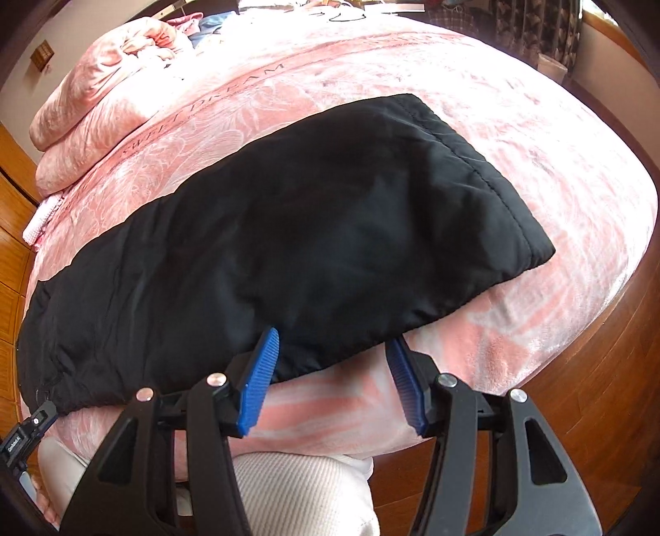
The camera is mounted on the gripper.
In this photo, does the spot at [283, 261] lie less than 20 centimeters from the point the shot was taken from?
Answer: yes
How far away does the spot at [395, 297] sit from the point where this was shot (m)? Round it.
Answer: around 0.12 meters
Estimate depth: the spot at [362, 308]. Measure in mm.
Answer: around 118 millimeters
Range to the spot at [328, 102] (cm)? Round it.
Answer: around 26 centimeters
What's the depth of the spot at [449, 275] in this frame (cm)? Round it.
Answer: around 11 centimeters
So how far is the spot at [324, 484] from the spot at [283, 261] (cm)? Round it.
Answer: around 13 centimeters
